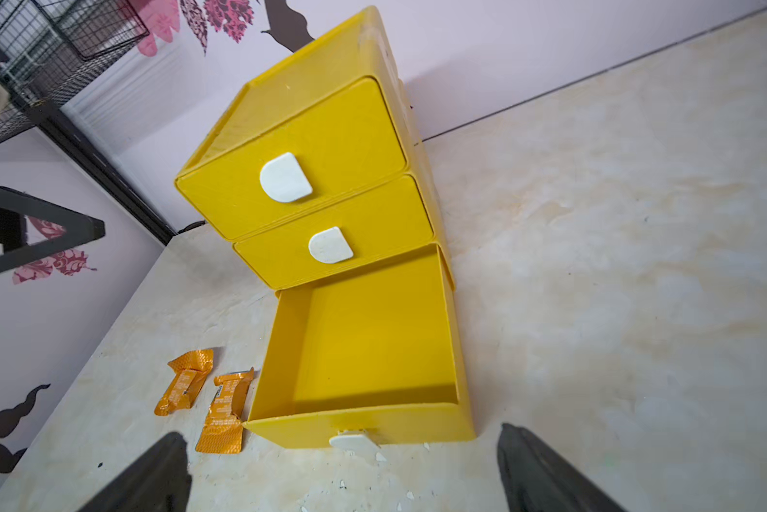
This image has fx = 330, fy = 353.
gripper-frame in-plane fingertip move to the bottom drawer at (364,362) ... Right by 1.8 cm / down by 15.5 cm
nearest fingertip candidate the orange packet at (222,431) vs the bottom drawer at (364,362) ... The bottom drawer
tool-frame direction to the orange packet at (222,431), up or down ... Down
